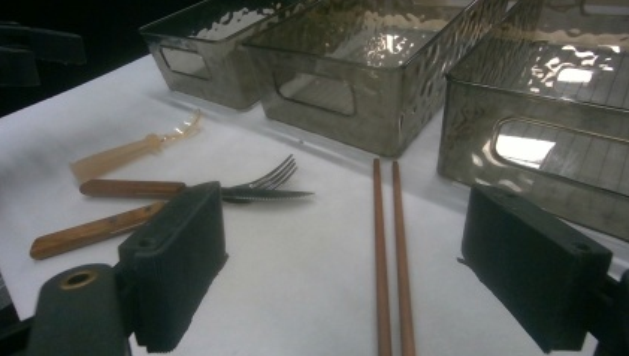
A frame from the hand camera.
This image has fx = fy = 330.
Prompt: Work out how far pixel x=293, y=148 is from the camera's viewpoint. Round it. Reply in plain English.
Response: The depth is 29 centimeters.

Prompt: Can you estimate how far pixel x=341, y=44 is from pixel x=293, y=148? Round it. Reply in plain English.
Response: Just about 19 centimeters.

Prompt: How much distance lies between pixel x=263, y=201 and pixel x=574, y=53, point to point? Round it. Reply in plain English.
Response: roughly 35 centimeters

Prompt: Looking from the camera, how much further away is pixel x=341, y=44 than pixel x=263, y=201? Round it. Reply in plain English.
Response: Something like 16 centimeters.

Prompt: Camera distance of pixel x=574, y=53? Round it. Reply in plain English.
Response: Roughly 33 centimeters.

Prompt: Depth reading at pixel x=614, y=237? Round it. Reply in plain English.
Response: 18 centimeters.

